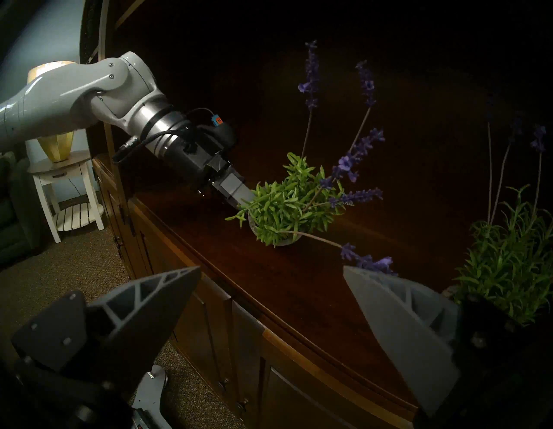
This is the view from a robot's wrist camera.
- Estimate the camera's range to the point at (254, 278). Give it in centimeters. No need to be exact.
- 29 cm
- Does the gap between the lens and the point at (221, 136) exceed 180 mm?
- yes
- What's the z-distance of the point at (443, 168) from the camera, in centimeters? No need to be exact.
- 30 cm
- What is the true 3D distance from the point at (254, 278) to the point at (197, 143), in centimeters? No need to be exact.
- 21 cm
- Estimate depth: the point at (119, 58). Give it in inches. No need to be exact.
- 10 in
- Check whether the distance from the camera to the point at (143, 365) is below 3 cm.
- no
